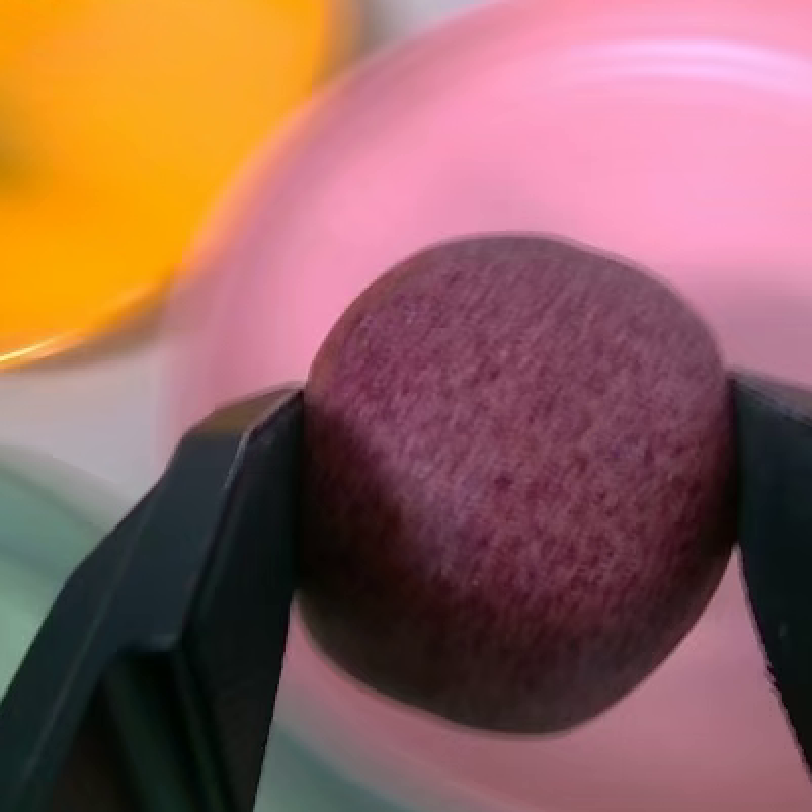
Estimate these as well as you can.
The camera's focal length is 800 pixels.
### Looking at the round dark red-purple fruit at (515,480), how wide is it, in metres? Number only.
0.049

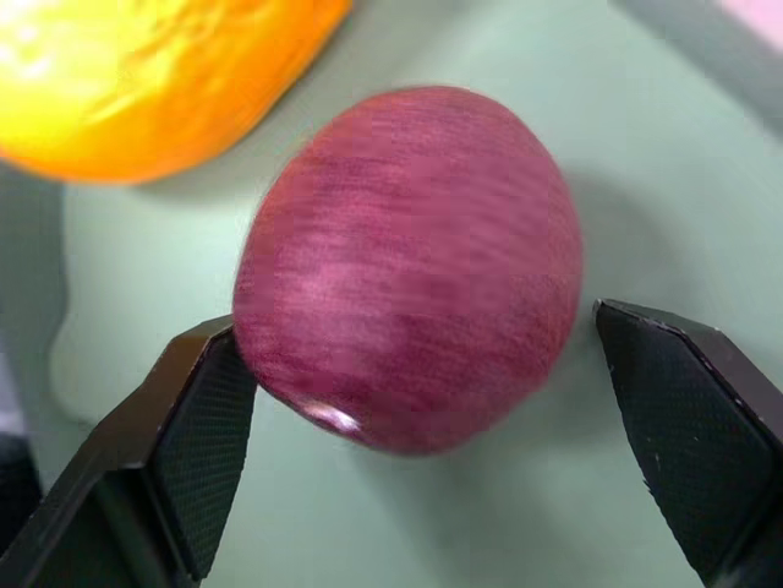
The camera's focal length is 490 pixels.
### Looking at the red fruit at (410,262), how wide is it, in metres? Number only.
0.053

